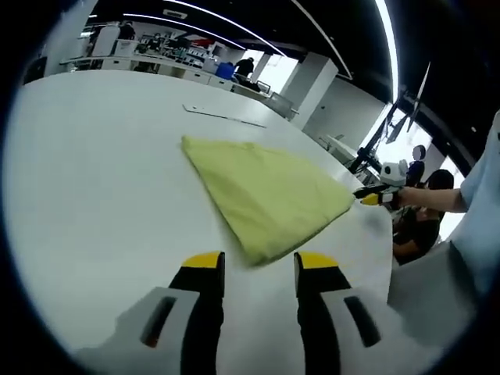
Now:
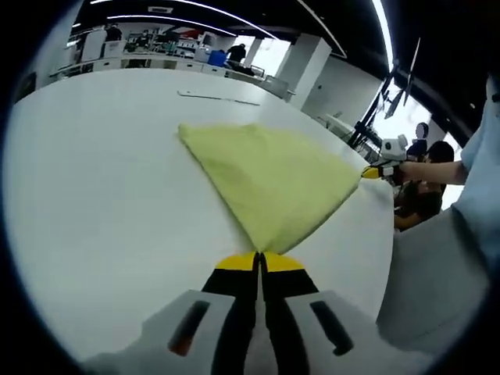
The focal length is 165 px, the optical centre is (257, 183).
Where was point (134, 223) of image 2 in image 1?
[134, 268]
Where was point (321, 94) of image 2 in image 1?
[324, 115]
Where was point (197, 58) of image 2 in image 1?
[205, 68]
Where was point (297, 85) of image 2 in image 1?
[301, 104]
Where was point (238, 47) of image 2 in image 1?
[247, 61]
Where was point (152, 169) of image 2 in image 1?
[152, 204]
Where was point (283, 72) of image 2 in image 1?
[289, 90]
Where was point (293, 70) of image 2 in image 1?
[298, 89]
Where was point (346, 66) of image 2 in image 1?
[351, 88]
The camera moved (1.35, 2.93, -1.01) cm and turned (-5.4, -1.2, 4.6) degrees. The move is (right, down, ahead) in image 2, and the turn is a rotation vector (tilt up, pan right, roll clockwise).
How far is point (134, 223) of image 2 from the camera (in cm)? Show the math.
Match in image 1: (134, 268)
Lens distortion: too large to triangulate
Depth by eye ≈ 9.9 cm
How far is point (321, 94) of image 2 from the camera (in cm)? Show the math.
Match in image 1: (324, 115)
Lens distortion: too large to triangulate
Depth by eye ≈ 426.2 cm
